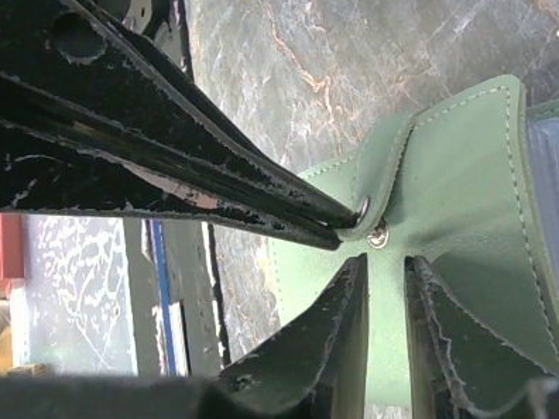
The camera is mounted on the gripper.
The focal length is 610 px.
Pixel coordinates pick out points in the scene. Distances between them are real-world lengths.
The distance separating point (363, 10) and point (294, 141) is roughly 61 mm.
Relative to the camera, point (218, 184) sits at a depth of 135 mm.
The estimated depth of point (294, 141) from the camera is 245 mm.
The estimated distance from point (218, 184) to point (480, 24) is 85 mm.
In the real scene, point (500, 356) and point (82, 260) are separated by 465 mm, point to point.
In terms of distance to the camera, between point (500, 356) and point (363, 10) the larger belongs to point (363, 10).
Of point (383, 263) and point (82, 260), the one with the larger depth is point (82, 260).
